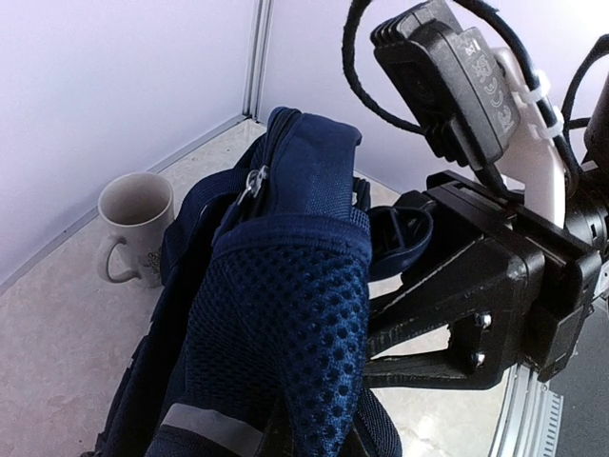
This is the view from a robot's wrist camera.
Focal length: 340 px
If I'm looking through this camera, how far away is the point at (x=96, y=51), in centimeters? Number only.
37.7
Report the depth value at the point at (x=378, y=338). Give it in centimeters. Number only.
10.5
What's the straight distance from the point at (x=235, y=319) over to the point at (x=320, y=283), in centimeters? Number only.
2.4
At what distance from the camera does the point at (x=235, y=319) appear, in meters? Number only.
0.082
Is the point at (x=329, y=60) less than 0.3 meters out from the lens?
No.
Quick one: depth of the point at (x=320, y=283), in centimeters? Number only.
7.6
